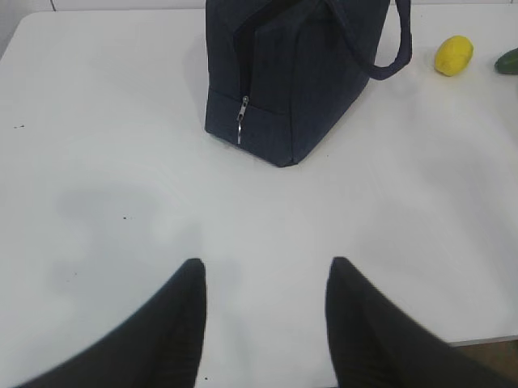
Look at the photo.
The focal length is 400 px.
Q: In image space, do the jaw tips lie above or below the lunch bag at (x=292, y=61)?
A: below
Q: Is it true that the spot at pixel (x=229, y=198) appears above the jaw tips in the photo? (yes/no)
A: yes
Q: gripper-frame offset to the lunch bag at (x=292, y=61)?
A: 2.6 centimetres to the right, 4.5 centimetres up, 27.0 centimetres forward
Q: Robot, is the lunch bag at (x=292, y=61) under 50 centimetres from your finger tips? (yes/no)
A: yes
